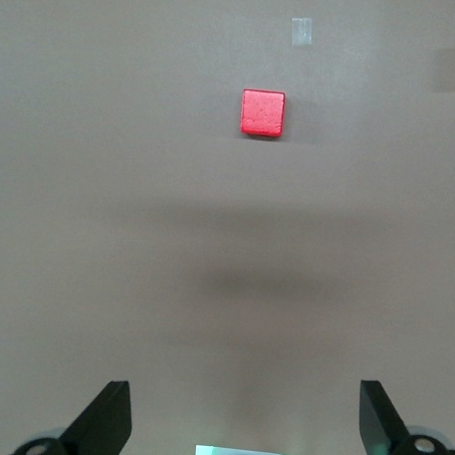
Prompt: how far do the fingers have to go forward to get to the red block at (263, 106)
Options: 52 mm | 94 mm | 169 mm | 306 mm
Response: 306 mm

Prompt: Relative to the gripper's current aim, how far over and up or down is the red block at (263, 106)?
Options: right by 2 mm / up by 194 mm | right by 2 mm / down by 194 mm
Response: right by 2 mm / up by 194 mm

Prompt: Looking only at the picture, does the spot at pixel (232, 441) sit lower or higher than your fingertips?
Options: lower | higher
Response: lower

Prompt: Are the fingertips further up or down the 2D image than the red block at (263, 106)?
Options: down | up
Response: down

